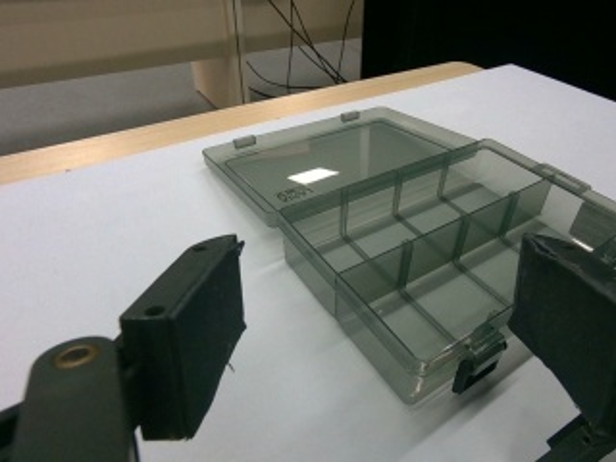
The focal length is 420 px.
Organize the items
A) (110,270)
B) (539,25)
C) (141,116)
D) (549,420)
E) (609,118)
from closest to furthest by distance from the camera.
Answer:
(549,420), (110,270), (609,118), (539,25), (141,116)

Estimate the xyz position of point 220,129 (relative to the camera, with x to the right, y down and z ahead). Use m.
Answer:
(-0.096, -0.112, 0.474)

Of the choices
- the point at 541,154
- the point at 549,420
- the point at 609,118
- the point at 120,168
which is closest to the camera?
the point at 549,420

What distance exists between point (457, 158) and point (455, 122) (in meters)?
0.147

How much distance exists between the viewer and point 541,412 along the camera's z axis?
19.6cm

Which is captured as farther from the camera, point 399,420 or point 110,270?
point 110,270

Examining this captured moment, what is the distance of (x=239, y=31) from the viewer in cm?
158.8

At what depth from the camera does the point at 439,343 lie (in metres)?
0.226

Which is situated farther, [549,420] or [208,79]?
[208,79]

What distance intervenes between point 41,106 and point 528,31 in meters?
1.997

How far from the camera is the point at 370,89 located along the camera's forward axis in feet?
1.869

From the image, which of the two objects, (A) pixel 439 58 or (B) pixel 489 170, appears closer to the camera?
(B) pixel 489 170

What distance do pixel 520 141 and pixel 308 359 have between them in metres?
0.337

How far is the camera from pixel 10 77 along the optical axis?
1.348 m

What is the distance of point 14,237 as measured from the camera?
0.976ft

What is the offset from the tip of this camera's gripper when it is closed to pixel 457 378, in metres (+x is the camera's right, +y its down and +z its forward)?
(0.051, 0.063, 0.081)

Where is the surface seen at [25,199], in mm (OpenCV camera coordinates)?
(-210, -24, 332)

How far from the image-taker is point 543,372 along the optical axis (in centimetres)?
21.3

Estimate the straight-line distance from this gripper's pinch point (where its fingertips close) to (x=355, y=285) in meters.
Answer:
0.120

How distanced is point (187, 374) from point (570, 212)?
30.2 cm

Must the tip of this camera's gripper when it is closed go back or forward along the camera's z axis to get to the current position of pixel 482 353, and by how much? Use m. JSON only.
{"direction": "forward", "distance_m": 0.073}

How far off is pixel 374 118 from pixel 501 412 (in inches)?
13.19

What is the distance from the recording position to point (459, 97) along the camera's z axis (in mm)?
504

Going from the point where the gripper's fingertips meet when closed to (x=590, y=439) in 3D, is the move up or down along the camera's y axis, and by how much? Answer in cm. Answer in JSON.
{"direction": "down", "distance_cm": 6.6}

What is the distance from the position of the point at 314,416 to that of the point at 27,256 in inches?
8.37

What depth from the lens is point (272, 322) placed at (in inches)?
9.53

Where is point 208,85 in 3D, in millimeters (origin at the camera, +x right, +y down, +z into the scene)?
(-454, -674, 1979)
